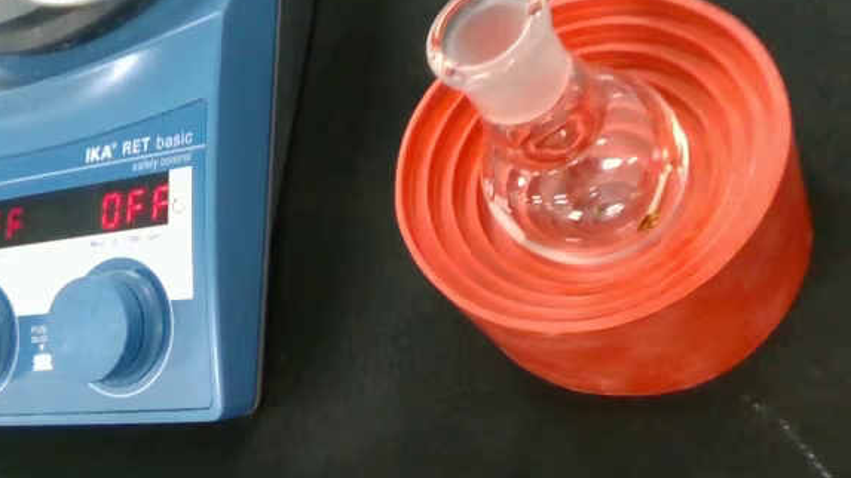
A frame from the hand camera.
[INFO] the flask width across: 4.1 centimeters.
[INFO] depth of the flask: 20.5 centimeters.
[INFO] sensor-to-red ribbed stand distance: 19.1 centimeters.
